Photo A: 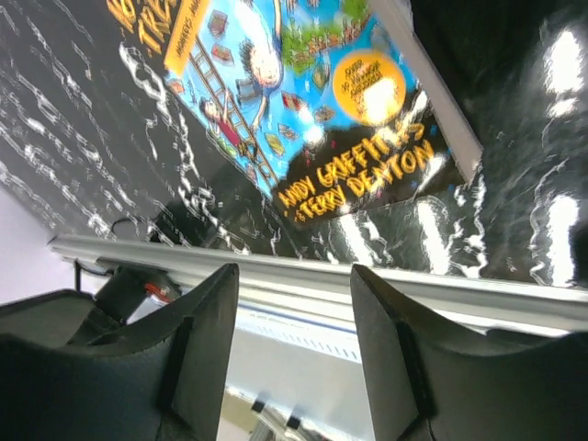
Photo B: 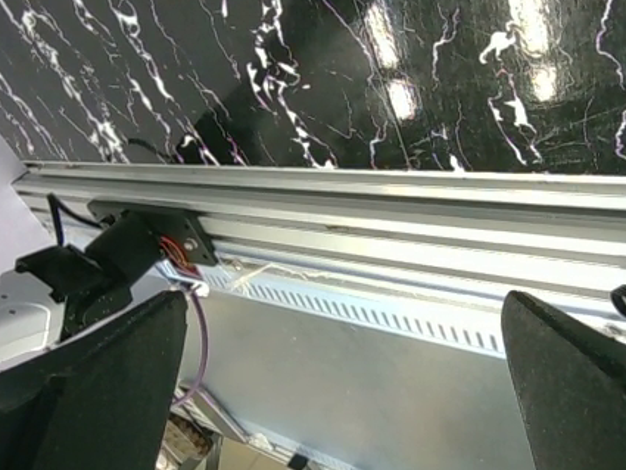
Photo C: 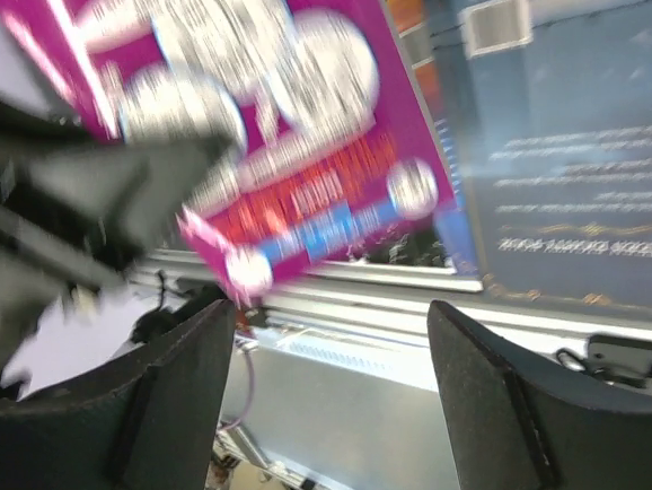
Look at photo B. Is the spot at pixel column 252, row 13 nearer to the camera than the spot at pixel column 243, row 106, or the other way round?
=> the spot at pixel column 252, row 13
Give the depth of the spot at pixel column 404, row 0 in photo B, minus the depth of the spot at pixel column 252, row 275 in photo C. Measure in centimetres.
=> 7.8 cm
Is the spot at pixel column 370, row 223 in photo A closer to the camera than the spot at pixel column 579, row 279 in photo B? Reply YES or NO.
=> YES
